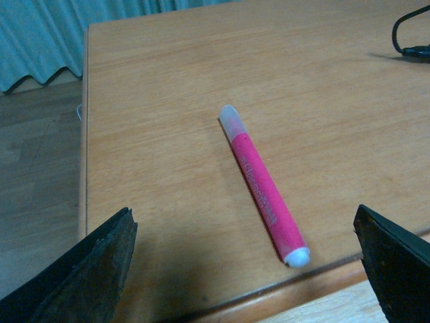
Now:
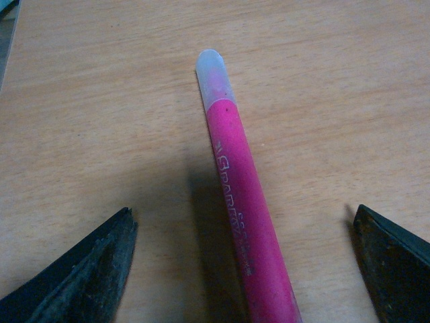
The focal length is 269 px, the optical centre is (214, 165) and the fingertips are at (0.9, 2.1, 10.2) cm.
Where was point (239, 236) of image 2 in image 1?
[264, 205]
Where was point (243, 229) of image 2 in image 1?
[266, 200]
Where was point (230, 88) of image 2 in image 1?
[244, 127]
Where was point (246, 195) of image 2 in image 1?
[265, 183]
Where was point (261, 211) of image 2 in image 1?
[276, 191]
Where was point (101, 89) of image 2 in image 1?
[157, 133]
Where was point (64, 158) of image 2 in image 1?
[141, 176]
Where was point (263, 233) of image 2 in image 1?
[278, 202]
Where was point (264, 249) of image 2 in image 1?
[281, 209]
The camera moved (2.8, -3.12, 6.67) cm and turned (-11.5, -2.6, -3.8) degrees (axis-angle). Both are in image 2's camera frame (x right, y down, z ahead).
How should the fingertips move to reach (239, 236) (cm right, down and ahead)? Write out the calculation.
In image 1: (264, 205)
Lens distortion: small
Without the rotation = (264, 205) rotated by (11.5, 2.6, 3.8) degrees = (275, 154)
Disparity in y = 154 - 236 = -82 px
Pixels from centre = 154 - 165 = -11 px
Depth = (focal length * move down - pixels from centre * move ahead) / disparity = (269 * (-3.12) - (-11) * 6.67) / (-82) = (-839.28 - (-73.37)) / (-82) = -765.91 / (-82) = 9.3 cm
Right of the camera = (x - centre x) * depth / focal length = (239 - 214) * 9.3 / 269 = 0.9 cm
Down from the camera = (y - centre y) * depth / focal length = (236 - 165) * 9.3 / 269 = 2.5 cm
From the fingertips = (right, down, depth) - fingertips = (0.9, 2.5, 9.3) - (0.9, 2.1, 10.2) = (0.0, 0.4, -0.9) cm
Between the fingers? yes
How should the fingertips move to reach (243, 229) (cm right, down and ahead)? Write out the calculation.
In image 1: (266, 200)
Lens distortion: small
Without the rotation = (266, 200) rotated by (11.5, 2.6, 3.8) degrees = (278, 150)
Disparity in y = 150 - 229 = -79 px
Pixels from centre = 150 - 165 = -15 px
Depth = (focal length * move down - pixels from centre * move ahead) / disparity = (269 * (-3.12) - (-15) * 6.67) / (-79) = (-839.28 - (-100.05)) / (-79) = -739.23 / (-79) = 9.4 cm
Right of the camera = (x - centre x) * depth / focal length = (243 - 214) * 9.4 / 269 = 1.0 cm
Down from the camera = (y - centre y) * depth / focal length = (229 - 165) * 9.4 / 269 = 2.2 cm
From the fingertips = (right, down, depth) - fingertips = (1.0, 2.2, 9.4) - (0.9, 2.1, 10.2) = (0.1, 0.1, -0.8) cm
Between the fingers? yes
